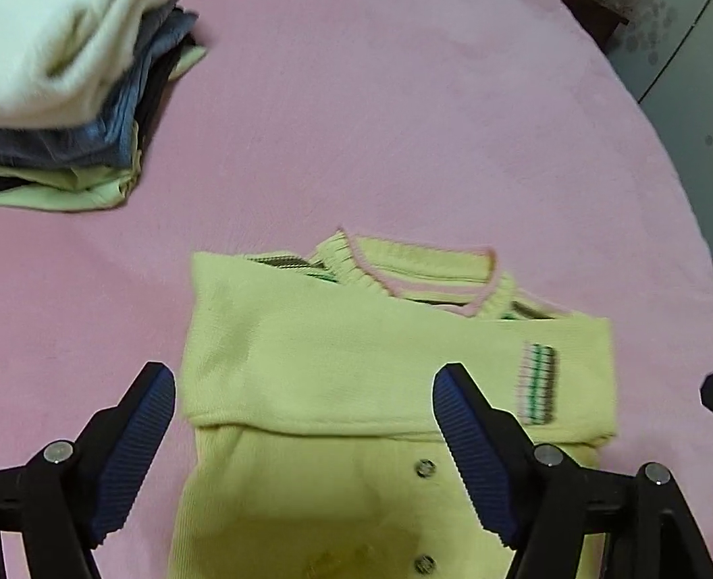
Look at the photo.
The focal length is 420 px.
1. If you measured from the camera, would the yellow knit cardigan at (369, 365) or the pink bed at (403, 75) be closer?
(A) the pink bed
(B) the yellow knit cardigan
B
2. What is the depth value of point (113, 274)?
(A) 4.8 inches
(B) 10.6 inches
B
3. How far is point (601, 0) from me, looking through this camera?
(A) 43.3 inches
(B) 20.9 inches
(C) 10.1 inches
A
